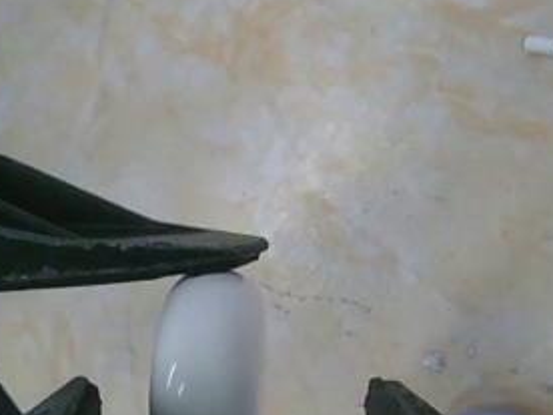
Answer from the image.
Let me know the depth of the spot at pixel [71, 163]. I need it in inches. 15.5in.
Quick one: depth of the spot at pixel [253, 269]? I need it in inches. 13.3in.
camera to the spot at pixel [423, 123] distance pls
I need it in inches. 12.3in.
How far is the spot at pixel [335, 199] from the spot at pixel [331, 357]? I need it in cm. 6.4cm.
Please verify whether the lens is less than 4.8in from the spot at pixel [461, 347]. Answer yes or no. No.
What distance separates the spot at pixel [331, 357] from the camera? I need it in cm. 31.4cm.
